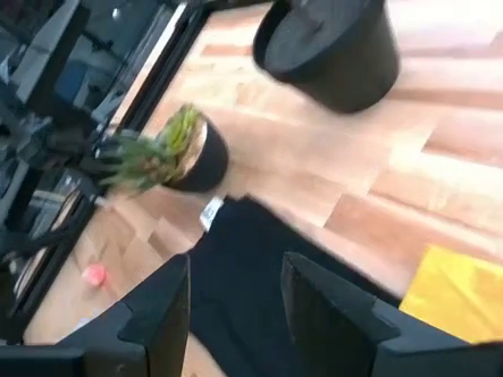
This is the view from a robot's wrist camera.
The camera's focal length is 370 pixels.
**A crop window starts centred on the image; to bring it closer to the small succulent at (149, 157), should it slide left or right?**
left

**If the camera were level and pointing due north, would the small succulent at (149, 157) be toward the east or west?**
west

